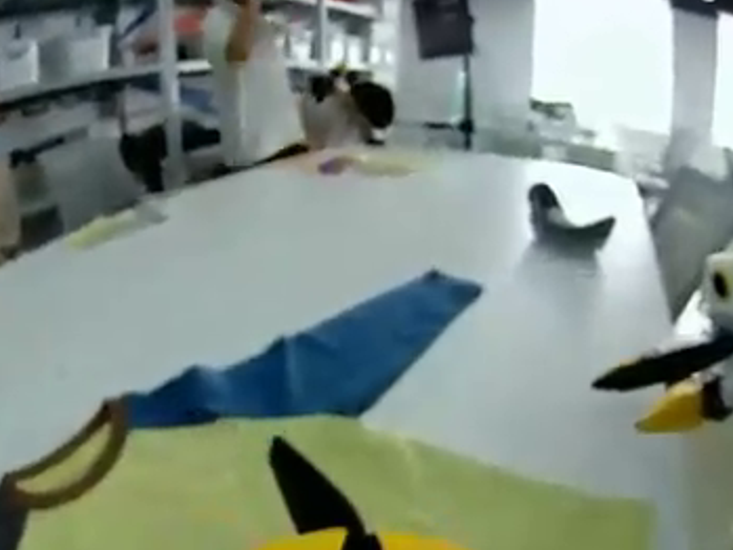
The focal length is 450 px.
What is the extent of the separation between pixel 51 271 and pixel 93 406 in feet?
1.647

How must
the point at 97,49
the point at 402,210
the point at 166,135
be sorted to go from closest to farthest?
the point at 402,210, the point at 97,49, the point at 166,135

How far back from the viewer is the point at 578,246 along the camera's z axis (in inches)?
29.34

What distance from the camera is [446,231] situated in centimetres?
80.4

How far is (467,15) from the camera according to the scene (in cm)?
159.9

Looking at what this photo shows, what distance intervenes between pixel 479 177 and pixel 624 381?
1.036m

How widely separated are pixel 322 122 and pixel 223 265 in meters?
1.847

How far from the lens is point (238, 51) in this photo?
1366mm

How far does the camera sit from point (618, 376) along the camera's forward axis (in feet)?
1.122

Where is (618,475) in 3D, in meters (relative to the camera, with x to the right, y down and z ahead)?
(0.197, 0.148, 0.281)

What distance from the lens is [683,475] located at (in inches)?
10.62

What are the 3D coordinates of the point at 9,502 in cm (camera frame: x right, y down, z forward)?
(-28.5, 16.7, 23.4)

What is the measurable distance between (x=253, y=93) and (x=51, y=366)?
1306 mm

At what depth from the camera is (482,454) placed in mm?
315

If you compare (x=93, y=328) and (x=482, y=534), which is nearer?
(x=482, y=534)

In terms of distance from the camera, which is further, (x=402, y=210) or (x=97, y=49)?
(x=97, y=49)

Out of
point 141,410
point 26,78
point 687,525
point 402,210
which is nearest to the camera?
point 687,525

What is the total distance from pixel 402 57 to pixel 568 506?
214.06 inches

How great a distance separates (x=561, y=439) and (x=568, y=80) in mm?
5340

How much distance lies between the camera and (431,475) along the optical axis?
0.963 ft

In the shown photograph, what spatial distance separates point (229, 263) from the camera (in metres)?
0.678

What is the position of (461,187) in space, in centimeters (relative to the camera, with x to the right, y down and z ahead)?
(24.7, -23.3, 115.0)

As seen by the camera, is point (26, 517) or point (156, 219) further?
point (156, 219)
